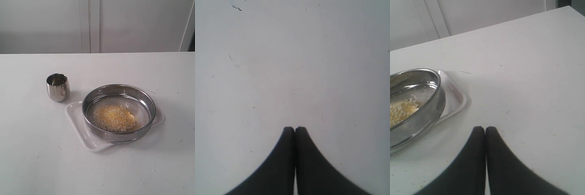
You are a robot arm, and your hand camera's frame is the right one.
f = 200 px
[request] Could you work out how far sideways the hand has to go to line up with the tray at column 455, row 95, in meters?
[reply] 0.052 m left
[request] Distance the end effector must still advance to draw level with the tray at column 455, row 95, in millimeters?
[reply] 287 mm
